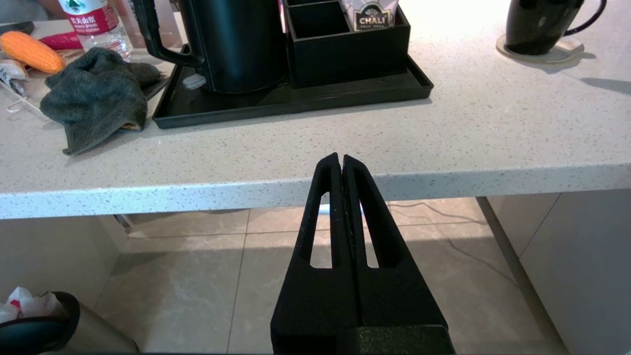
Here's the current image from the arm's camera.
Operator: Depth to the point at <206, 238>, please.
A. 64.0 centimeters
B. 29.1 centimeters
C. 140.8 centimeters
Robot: C.
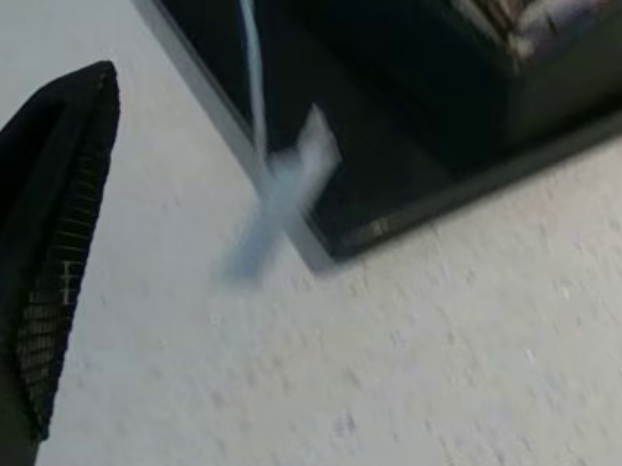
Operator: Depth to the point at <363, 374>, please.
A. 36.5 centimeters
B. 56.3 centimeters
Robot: A.
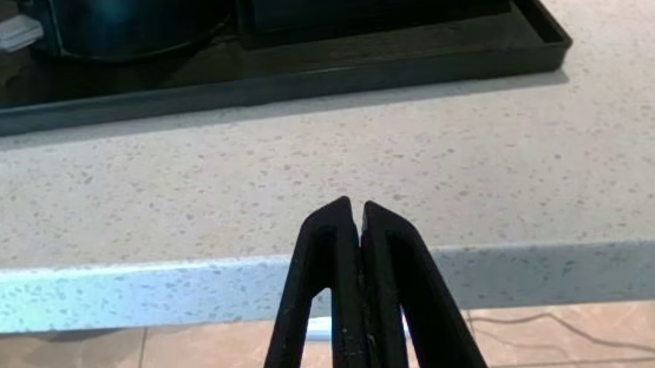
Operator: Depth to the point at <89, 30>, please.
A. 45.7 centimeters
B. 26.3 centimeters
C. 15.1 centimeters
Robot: A.
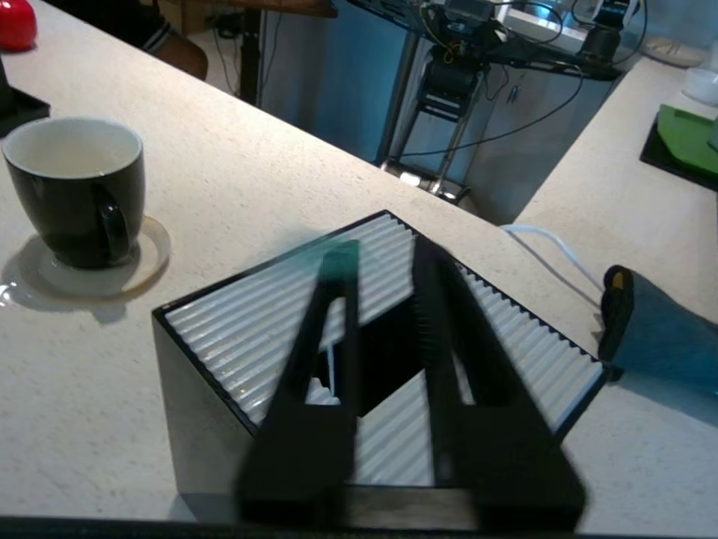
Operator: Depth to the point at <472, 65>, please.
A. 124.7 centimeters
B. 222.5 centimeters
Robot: A.
